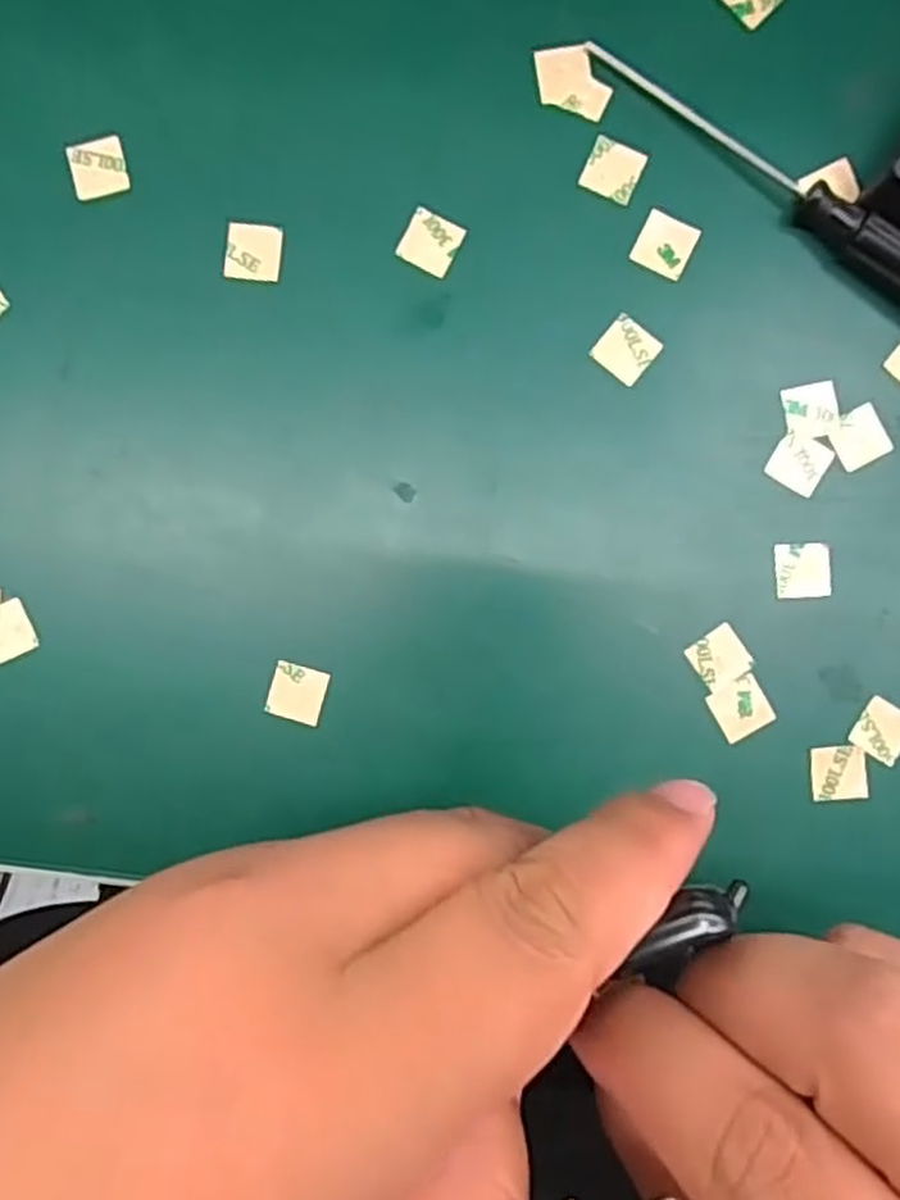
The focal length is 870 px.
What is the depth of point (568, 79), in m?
0.25
